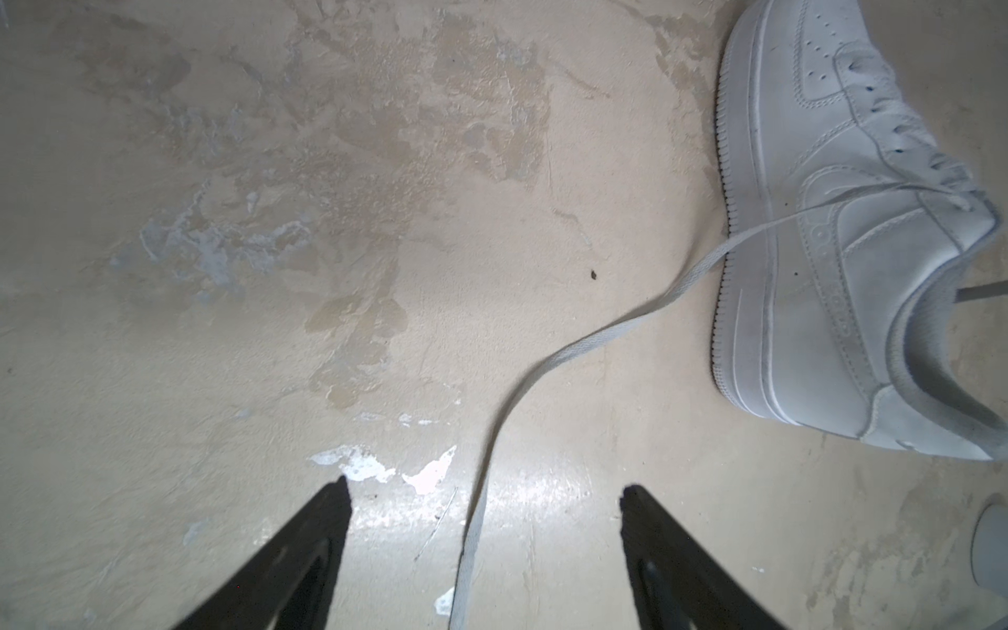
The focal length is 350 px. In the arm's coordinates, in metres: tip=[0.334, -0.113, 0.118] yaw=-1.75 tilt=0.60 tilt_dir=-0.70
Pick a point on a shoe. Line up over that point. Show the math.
Shoe: pixel (838, 287)
Going straight down, the gripper lands at: (418, 413)
Offset right in the image ~ 0.214 m
Offset up in the image ~ 0.063 m
Image right, in the arm's axes = (cos(yaw), sin(yaw)) = (cos(-1.75), sin(-1.75)) = (-0.178, -0.984)
Image up, in the arm's axes = (-sin(yaw), cos(yaw)) = (0.984, -0.178)
Move = offset right * image right + offset up * image up = 0.214 * (-0.178, -0.984) + 0.063 * (0.984, -0.178) = (0.024, -0.222) m
Target = tip + move = (0.334, -0.113) + (0.024, -0.222) = (0.358, -0.335) m
Length of the move = sqrt(0.024**2 + (-0.222)**2) = 0.223 m
Lined up before moving (within 0.02 m)? 0.223 >= 0.02, so no
